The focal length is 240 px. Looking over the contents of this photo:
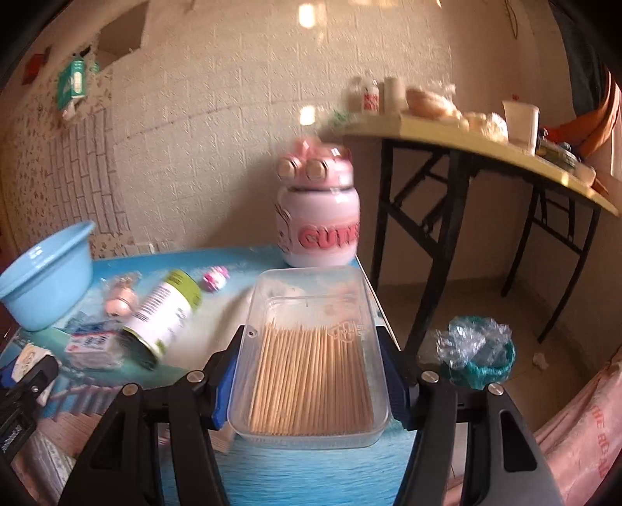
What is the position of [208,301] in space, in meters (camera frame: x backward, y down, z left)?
(-0.248, 0.038, 0.116)

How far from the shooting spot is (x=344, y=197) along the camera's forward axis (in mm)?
258

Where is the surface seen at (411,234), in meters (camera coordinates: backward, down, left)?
(-0.546, -0.082, -0.246)

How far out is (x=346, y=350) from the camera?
0.113 metres

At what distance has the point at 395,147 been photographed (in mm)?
640

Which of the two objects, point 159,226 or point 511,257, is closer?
point 159,226

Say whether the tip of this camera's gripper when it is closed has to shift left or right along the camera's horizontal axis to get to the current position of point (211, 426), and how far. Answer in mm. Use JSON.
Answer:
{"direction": "left", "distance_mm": 34}

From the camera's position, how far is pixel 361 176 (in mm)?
804

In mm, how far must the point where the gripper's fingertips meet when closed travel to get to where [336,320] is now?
15

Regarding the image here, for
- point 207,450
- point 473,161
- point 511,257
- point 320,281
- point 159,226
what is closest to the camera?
point 207,450

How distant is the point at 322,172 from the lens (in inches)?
8.91

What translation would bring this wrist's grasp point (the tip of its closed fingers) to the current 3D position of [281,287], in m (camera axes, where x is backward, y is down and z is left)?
(-0.032, -0.023, 0.022)

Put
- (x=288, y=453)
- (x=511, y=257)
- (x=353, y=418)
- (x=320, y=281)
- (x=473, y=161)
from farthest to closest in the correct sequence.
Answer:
(x=511, y=257)
(x=473, y=161)
(x=320, y=281)
(x=288, y=453)
(x=353, y=418)

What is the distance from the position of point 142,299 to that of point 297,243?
214 mm

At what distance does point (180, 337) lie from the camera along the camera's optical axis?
19.8cm

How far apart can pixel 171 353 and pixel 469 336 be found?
63.4 centimetres

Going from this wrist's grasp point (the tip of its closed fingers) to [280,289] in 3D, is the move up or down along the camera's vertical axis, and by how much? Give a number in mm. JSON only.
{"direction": "up", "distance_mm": 22}

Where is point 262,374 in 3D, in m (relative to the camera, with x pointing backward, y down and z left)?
(-0.103, 0.050, 0.023)

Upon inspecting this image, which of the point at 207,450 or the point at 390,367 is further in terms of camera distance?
the point at 390,367

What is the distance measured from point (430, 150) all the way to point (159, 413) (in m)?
0.770

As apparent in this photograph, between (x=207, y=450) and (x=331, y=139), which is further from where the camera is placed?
(x=331, y=139)

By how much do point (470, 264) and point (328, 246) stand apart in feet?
3.590

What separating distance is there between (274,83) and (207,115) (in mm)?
256

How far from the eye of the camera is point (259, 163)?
2.498ft

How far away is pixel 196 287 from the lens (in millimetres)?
215

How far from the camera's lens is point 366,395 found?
0.300 feet

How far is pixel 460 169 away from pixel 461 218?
0.092m
